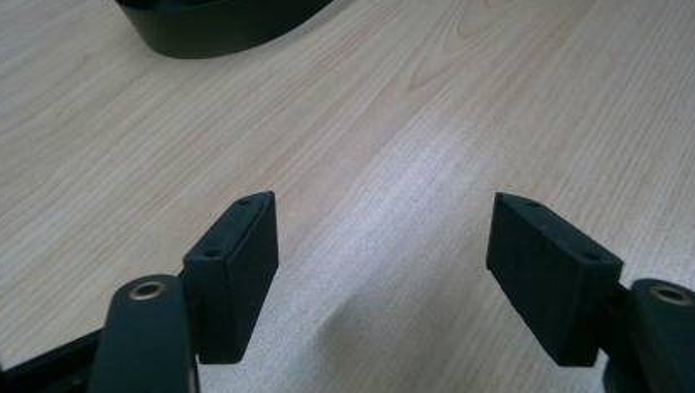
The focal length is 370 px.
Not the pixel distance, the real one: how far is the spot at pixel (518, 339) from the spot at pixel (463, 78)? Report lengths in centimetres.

About 11.9 cm, straight-line.

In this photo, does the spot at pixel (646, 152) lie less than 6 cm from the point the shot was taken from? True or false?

false

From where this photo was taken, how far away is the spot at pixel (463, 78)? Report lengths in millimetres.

174 mm.

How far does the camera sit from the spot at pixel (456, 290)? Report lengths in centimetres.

Estimated at 11.9 cm.

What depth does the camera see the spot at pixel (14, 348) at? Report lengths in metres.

About 0.136 m from the camera.

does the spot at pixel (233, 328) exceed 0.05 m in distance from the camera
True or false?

true

